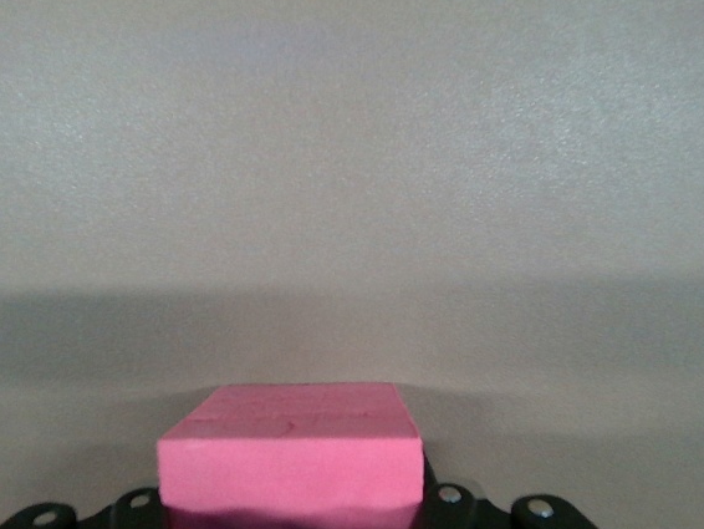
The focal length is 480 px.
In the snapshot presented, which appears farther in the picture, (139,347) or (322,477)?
(139,347)

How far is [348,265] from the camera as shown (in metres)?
0.162

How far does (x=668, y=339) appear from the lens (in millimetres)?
165

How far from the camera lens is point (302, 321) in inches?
6.43

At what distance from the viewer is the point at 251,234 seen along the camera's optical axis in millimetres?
161

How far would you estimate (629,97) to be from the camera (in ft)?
0.522

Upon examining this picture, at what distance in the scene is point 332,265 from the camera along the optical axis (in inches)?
6.37

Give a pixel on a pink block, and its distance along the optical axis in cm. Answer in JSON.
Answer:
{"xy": [289, 466], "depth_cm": 10.4}

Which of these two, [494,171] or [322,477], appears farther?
[494,171]

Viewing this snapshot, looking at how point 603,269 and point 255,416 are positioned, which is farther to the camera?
point 603,269

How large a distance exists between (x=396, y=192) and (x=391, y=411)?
71mm

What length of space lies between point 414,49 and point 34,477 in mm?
199

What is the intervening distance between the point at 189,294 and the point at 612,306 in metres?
0.143

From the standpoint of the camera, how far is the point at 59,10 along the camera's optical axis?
0.155 metres

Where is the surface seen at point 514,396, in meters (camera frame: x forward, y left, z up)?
(0.166, -0.056, -0.045)

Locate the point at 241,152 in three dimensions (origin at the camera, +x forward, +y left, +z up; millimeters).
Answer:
(159, 37, 37)

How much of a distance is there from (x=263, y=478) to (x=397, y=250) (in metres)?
0.085

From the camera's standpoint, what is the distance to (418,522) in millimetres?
102
